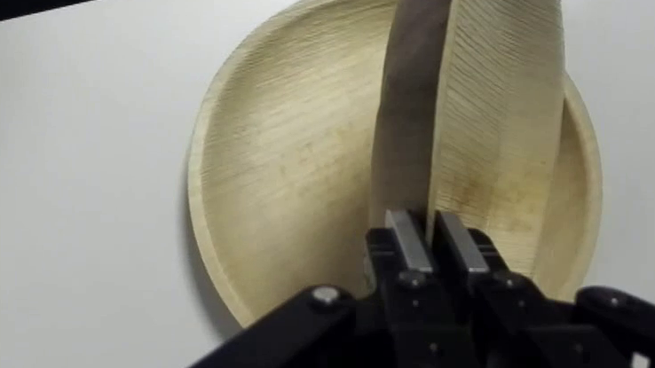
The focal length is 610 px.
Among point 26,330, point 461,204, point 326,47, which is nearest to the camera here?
point 461,204

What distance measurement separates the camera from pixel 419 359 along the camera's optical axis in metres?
0.094

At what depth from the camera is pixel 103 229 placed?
0.352 meters

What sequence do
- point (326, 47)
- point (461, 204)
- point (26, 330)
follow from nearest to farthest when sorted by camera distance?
point (461, 204) < point (26, 330) < point (326, 47)

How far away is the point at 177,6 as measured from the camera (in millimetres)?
372

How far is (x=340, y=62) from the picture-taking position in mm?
386

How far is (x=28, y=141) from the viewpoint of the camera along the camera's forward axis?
34.9cm

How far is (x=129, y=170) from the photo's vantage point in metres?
0.358

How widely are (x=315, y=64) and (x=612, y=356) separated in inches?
12.08

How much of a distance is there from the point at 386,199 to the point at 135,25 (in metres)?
0.248

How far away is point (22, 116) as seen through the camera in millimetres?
350

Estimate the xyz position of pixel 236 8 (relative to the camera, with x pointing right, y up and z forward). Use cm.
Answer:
(-5.7, 11.0, 37.8)

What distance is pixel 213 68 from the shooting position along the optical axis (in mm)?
372

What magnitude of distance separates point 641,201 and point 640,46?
0.107 metres

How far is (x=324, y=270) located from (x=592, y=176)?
17.8 centimetres

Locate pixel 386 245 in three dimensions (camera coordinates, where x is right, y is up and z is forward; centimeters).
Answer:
(1.4, -1.5, 14.8)

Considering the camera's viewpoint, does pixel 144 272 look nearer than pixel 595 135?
Yes

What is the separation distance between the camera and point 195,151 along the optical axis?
1.143 feet

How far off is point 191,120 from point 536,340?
0.976ft

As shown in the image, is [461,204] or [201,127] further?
[201,127]

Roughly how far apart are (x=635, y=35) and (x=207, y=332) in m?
0.347

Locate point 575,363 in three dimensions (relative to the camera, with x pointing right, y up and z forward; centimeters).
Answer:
(3.8, -2.7, 9.5)

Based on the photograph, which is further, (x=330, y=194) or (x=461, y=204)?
(x=330, y=194)
